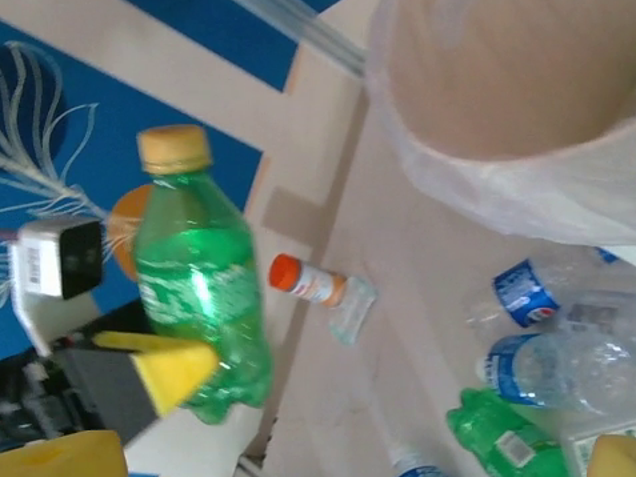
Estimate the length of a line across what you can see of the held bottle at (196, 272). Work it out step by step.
Actual size ≈ 16.0 cm
Opposite edges: (171, 126), (223, 420)
Apparent size = √((223 − 171)² + (420 − 126)²) = 299 px
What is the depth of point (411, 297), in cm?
67.5
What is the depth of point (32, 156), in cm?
67.8
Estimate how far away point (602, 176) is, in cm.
19.0
